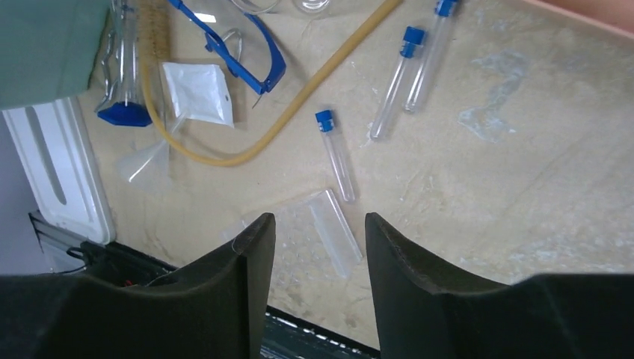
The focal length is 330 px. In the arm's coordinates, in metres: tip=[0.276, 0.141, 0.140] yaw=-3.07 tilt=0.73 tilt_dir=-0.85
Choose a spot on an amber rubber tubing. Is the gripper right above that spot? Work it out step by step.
Amber rubber tubing: pixel (245, 156)
Spot straight below the gripper: (400, 156)
Offset right in the image ≈ -0.157 m
Offset up in the image ≈ -0.018 m
Image right, in the arm's axes = (cos(yaw), sin(yaw)) = (cos(-3.07), sin(-3.07)) = (-0.997, -0.072)
Image up, in the arm's axes = (-sin(yaw), cos(yaw)) = (0.072, -0.997)
Move = offset right × image right + offset up × image up = -0.157 × (-0.997, -0.072) + (-0.018) × (0.072, -0.997) = (0.155, 0.029) m
New position = tip + move = (0.276, 0.141) + (0.155, 0.029) = (0.431, 0.170) m
Distance to move = √(0.155² + 0.029²) = 0.158 m
Lined up (within 0.02 m)? 0.158 ≥ 0.02, so no
